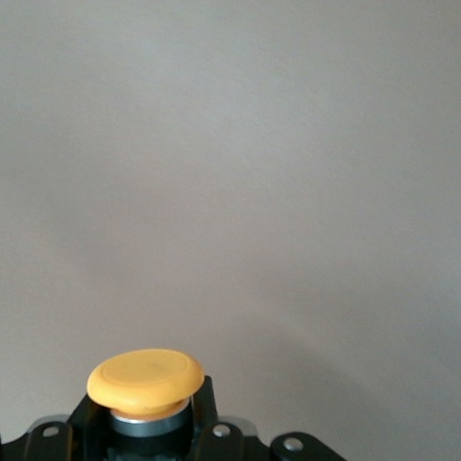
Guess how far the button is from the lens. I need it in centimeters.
12.4
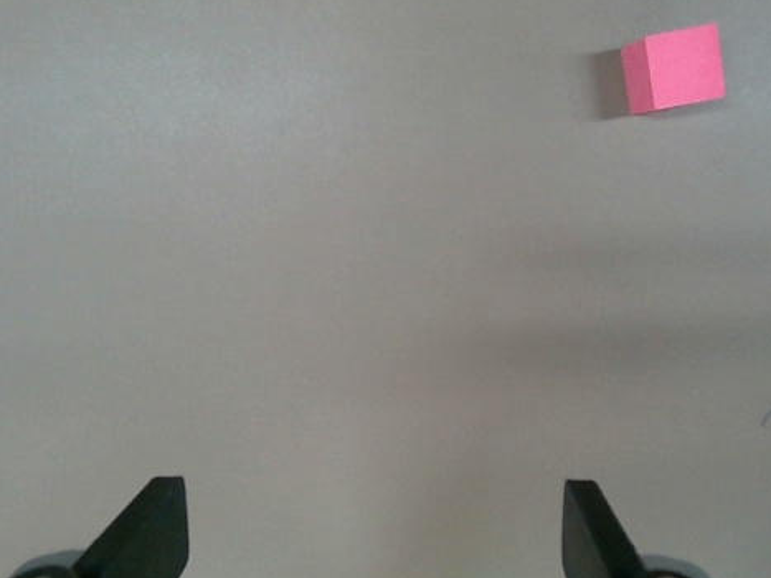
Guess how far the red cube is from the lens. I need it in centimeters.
51.7
